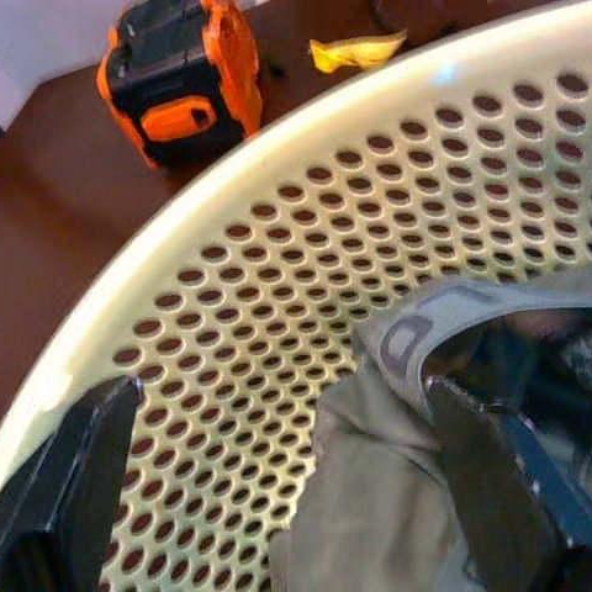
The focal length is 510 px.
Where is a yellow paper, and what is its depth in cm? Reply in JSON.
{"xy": [364, 52], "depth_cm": 38.6}
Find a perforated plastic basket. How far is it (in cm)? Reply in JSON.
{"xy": [485, 157], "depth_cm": 18.3}
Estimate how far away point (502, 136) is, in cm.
17.6
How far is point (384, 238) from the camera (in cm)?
20.8
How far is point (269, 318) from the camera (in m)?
0.21
